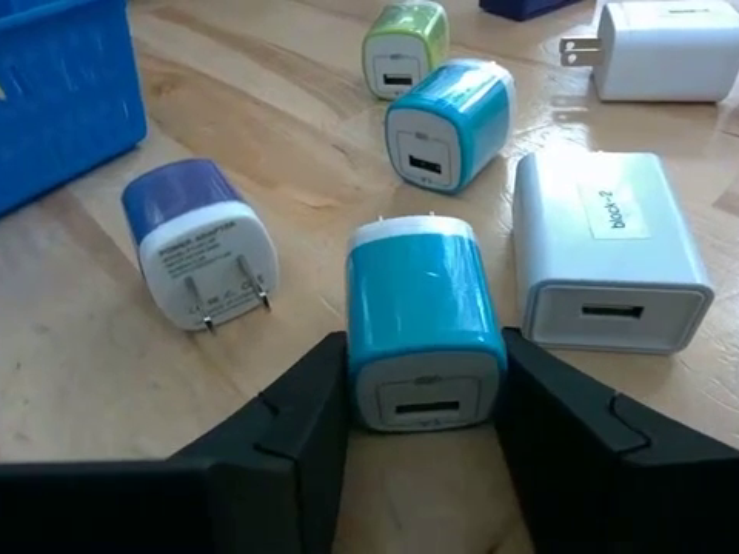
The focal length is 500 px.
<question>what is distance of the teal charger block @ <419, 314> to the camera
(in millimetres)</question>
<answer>Its depth is about 89 millimetres.</answer>
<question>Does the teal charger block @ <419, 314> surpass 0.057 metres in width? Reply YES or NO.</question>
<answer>NO.</answer>
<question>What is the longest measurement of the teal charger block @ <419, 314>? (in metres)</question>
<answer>Around 0.044 metres, longest side.</answer>
